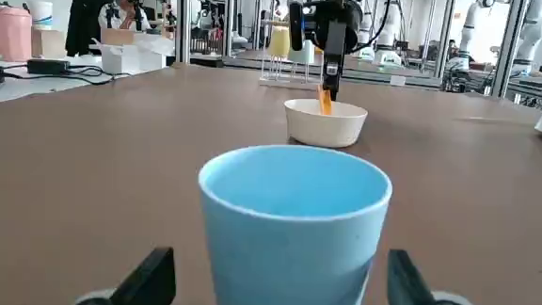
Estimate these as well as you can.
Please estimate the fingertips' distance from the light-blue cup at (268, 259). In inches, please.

~1.4 inches

